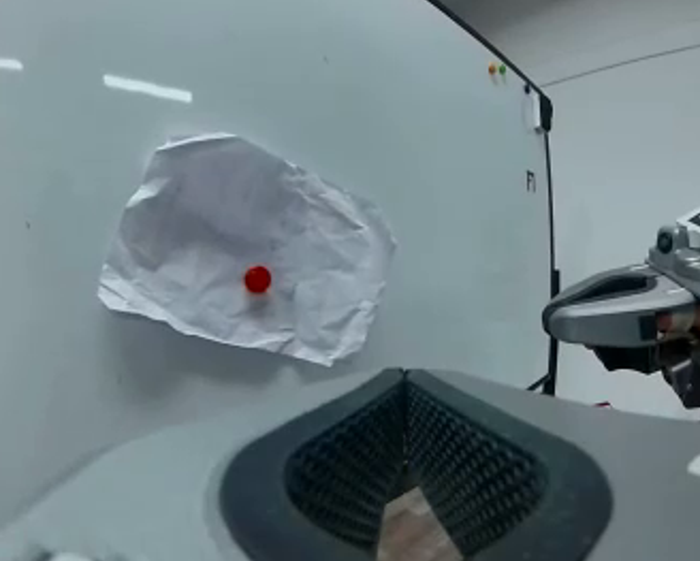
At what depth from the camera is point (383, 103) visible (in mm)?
449

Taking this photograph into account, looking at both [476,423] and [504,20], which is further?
[504,20]

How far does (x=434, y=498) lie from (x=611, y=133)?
5.864 ft

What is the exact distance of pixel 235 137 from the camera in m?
0.31

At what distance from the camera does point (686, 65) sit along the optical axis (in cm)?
78.7

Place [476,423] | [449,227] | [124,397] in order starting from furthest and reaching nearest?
[449,227], [124,397], [476,423]

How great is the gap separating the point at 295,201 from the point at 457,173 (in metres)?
0.35

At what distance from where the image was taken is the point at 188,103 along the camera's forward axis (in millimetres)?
304

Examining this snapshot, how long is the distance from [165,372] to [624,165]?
1.77 m

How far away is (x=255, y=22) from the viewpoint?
1.065 ft

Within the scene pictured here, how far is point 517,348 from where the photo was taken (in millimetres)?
728

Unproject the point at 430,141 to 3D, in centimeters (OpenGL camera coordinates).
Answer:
(13.7, 24.1, -51.3)

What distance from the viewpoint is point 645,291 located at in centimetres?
18.0

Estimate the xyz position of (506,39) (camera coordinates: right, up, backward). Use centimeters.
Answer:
(96.2, 151.1, -150.8)

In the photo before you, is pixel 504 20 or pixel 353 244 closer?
pixel 353 244

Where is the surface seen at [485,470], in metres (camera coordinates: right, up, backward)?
(0.031, -0.047, -0.070)

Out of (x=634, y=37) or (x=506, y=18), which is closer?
(x=634, y=37)

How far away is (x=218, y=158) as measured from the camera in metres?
0.31

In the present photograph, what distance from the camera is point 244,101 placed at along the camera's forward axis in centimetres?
33.6

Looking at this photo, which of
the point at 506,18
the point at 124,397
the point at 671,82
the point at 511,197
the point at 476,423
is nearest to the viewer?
the point at 476,423

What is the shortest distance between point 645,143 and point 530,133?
0.92 m

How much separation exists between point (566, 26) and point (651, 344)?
2.08 metres

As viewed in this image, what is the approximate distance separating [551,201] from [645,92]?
1.03 meters
